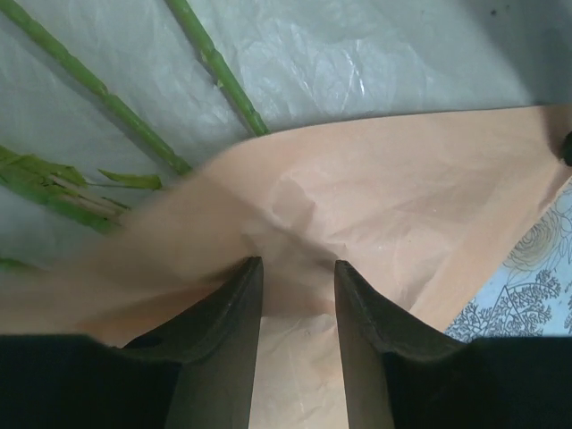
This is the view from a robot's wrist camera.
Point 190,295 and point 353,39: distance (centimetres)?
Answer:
11.2 centimeters
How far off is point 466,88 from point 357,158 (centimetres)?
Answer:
5.9 centimeters
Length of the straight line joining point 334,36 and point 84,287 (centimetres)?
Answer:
12.5 centimeters
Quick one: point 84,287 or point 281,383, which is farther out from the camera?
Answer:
point 281,383
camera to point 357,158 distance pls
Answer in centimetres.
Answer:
14.6 centimeters
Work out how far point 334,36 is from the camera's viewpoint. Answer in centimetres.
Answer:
14.0 centimeters
